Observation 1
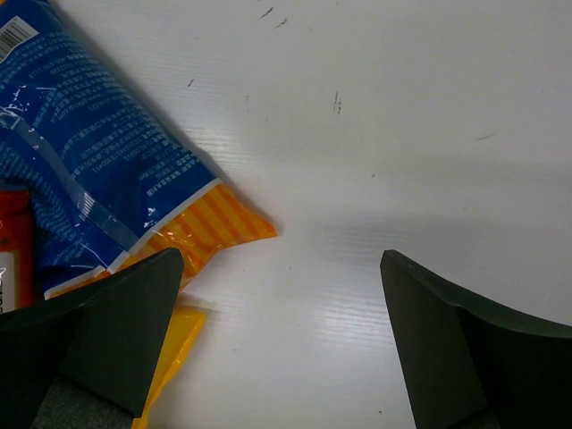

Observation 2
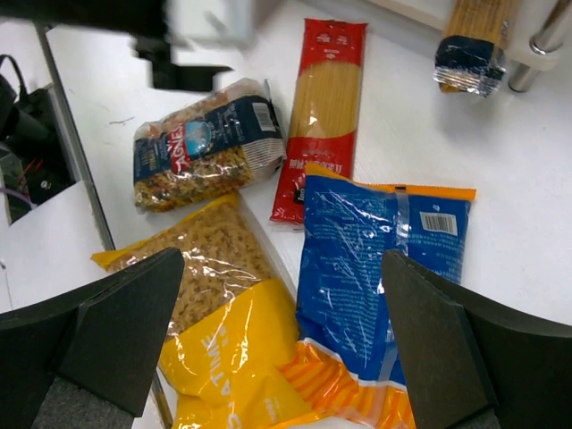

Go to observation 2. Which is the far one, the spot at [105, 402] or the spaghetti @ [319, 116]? the spaghetti @ [319, 116]
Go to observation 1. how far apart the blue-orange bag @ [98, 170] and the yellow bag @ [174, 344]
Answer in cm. about 15.2 centimetres
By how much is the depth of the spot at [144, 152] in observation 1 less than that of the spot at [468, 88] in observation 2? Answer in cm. 10.2 centimetres
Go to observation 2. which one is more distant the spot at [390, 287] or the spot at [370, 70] the spot at [370, 70]
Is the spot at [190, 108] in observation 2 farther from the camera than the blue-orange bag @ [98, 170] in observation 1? yes
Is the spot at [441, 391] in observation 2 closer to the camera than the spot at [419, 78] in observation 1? yes
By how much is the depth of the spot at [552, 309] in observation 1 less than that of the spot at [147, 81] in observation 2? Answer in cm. 24.5 centimetres
